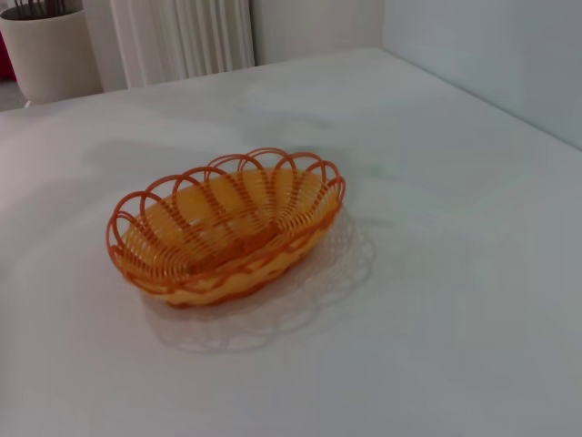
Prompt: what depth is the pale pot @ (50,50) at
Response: approximately 1468 mm

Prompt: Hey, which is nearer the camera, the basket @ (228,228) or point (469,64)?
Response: the basket @ (228,228)

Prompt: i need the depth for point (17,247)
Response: approximately 420 mm

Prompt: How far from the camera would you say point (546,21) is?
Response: approximately 503 mm

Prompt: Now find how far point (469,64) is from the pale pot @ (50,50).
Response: approximately 1228 mm

